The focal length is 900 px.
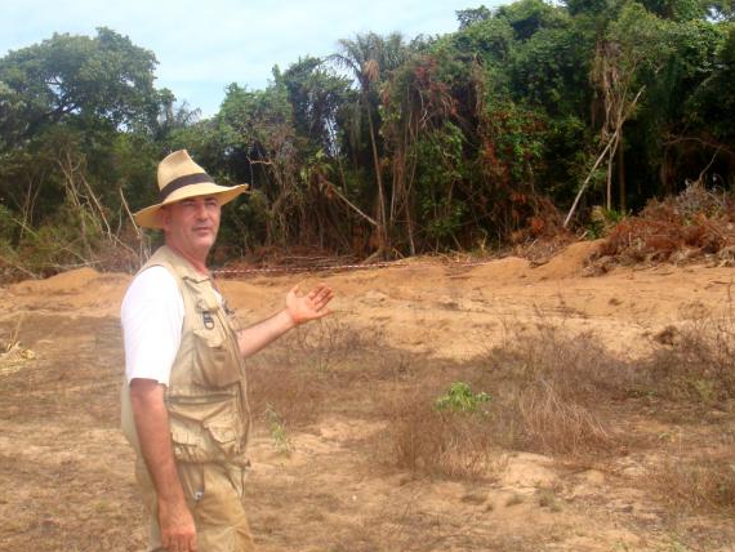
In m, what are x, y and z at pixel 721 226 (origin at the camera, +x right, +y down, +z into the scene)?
(4.20, -0.59, 10.58)

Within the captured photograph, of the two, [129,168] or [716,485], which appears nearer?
[716,485]

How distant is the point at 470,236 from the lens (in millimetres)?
15939

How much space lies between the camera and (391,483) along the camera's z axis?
4.84 metres

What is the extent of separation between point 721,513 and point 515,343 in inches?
160

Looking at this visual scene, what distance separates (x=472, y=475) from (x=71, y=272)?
13.1 meters

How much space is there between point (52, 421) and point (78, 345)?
155 inches

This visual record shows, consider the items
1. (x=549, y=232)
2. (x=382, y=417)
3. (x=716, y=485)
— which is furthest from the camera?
(x=549, y=232)

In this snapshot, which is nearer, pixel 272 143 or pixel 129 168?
pixel 272 143

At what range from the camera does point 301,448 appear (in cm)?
567

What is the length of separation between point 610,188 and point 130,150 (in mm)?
11974

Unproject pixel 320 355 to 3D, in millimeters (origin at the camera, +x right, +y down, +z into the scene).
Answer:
(-436, 735, 8329)

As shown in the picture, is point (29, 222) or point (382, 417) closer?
point (382, 417)

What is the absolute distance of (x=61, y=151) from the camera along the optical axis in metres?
20.6

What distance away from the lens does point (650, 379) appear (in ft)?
20.7

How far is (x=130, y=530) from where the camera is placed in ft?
14.4

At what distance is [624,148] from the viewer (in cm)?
1567

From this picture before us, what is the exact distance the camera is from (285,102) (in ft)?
57.6

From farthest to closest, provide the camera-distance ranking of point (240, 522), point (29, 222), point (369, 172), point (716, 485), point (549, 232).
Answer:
point (29, 222) → point (369, 172) → point (549, 232) → point (716, 485) → point (240, 522)

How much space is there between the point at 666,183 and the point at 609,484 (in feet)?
36.8

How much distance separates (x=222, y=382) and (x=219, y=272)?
1449cm

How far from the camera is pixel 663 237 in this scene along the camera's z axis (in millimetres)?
10661

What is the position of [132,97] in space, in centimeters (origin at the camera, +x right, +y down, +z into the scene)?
(-569, -432, 2171)
